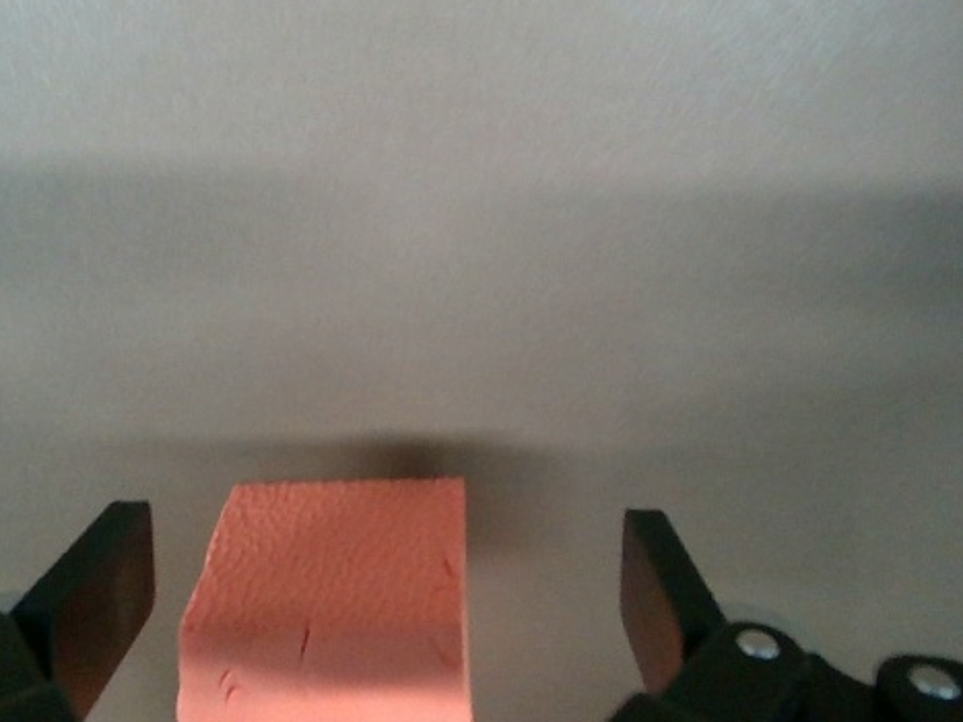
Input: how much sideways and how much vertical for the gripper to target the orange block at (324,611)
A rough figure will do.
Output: Left: 1 centimetre and down: 0 centimetres.
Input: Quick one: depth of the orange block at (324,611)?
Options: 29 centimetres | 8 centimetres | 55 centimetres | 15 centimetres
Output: 15 centimetres
